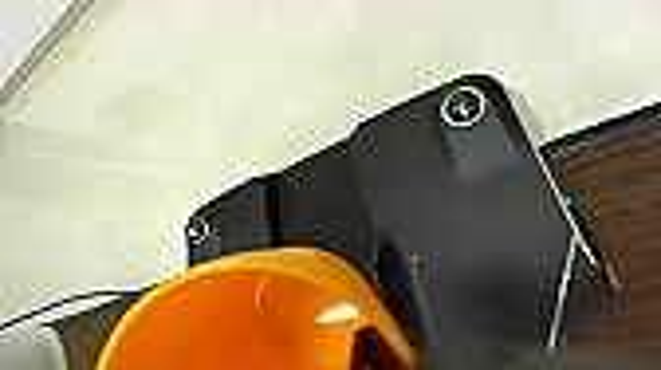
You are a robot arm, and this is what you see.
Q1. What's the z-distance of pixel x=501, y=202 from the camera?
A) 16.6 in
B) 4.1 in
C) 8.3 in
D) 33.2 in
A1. A

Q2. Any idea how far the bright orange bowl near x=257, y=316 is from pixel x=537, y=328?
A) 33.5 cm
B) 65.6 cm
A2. A

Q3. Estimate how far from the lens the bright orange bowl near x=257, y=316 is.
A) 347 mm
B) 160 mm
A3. B

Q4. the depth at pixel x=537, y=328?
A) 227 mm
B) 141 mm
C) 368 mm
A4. C

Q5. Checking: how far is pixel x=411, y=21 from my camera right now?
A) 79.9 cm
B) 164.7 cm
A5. A

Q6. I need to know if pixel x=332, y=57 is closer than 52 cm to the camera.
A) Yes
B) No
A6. B

